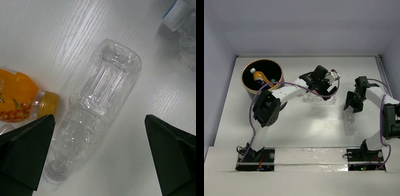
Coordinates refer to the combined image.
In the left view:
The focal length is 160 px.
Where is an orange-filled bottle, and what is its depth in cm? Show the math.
Location: (2, 98)
Opposite edges: (6, 122), (19, 72)
Span in the image = √((19 - 6)² + (122 - 72)²) = 52 px
Physical span ≈ 6.3 cm
Distance = focal length × physical span / span in the image = 160 × 6.3 / 52 = 19.4 cm
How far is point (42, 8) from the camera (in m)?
0.22
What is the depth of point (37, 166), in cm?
11.4
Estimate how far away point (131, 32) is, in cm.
22.7
